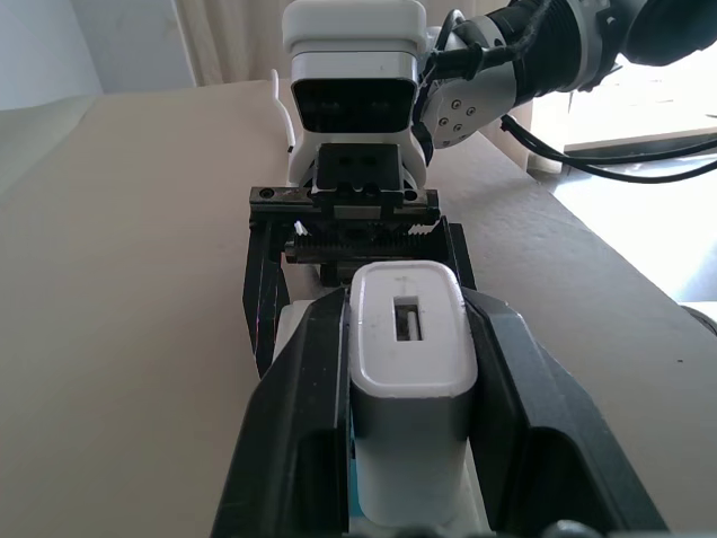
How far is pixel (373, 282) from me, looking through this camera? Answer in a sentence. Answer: The camera is separated from pixel (373, 282) by 0.092 m.
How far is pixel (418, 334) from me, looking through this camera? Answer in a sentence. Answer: The camera is separated from pixel (418, 334) by 0.081 m.
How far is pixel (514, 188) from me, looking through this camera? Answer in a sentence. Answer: The camera is separated from pixel (514, 188) by 0.291 m.
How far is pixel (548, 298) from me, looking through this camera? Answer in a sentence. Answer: The camera is separated from pixel (548, 298) by 0.202 m.
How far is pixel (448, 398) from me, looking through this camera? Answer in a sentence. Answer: The camera is separated from pixel (448, 398) by 0.070 m.
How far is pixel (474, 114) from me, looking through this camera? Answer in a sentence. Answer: The camera is separated from pixel (474, 114) by 0.260 m.
